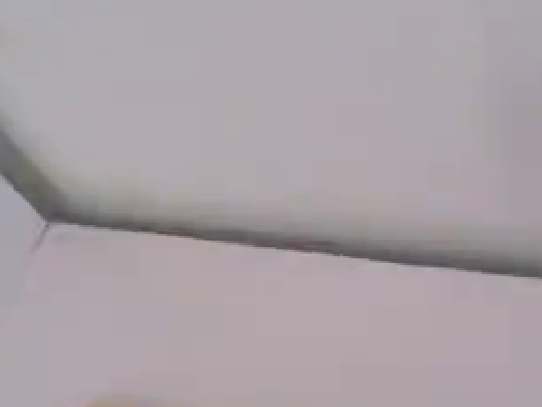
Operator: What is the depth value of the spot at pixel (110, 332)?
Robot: Roughly 546 mm
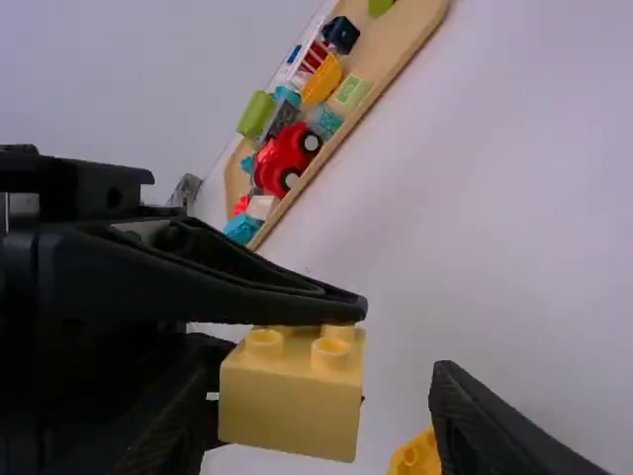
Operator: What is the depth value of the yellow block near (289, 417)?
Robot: Roughly 86 mm
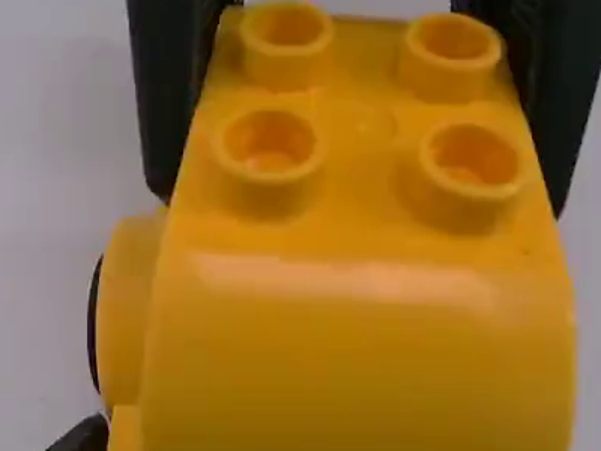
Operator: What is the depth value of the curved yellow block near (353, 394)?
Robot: Roughly 47 mm
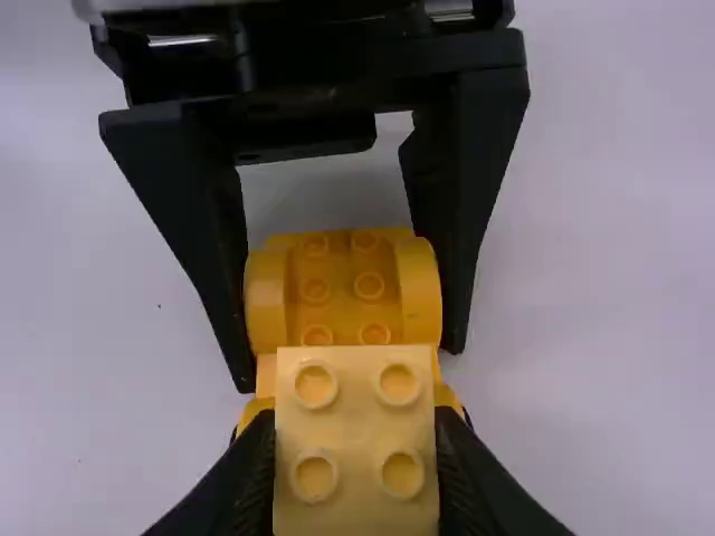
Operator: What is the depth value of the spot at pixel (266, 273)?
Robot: Roughly 120 mm
